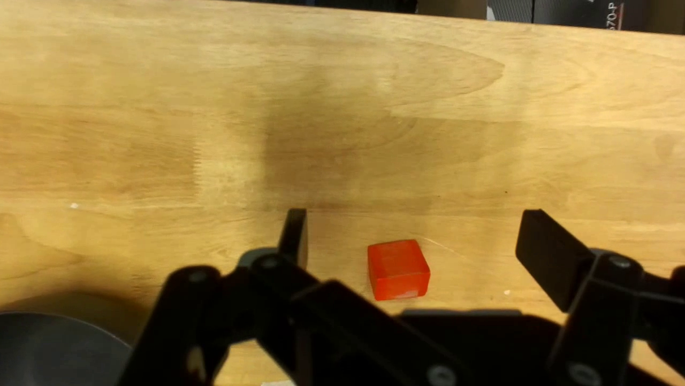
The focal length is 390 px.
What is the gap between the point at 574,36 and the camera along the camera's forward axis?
296 mm

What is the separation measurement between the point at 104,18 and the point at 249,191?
0.491 feet

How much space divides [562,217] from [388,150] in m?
0.16

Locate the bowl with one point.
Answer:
[58, 348]

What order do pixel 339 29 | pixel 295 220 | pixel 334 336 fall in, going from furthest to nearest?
pixel 339 29, pixel 295 220, pixel 334 336

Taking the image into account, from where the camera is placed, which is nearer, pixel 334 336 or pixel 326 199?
pixel 334 336

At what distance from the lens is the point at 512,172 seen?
1.018 feet

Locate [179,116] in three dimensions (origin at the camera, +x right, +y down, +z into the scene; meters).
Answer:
(-0.118, -0.056, 0.281)

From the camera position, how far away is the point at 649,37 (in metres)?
0.30

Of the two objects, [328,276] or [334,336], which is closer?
[334,336]

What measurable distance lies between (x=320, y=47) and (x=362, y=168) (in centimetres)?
9.2

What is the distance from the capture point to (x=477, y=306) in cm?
33.1

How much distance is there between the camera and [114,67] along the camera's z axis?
0.888ft

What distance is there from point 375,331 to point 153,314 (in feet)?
0.17

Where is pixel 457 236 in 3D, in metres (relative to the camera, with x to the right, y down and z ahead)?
(0.091, 0.034, 0.316)

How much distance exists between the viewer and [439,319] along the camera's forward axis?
0.10 meters

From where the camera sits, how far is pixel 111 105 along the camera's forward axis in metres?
0.28

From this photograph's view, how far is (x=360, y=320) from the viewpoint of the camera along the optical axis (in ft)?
0.28

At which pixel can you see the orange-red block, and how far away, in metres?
(398, 269), 0.279 metres
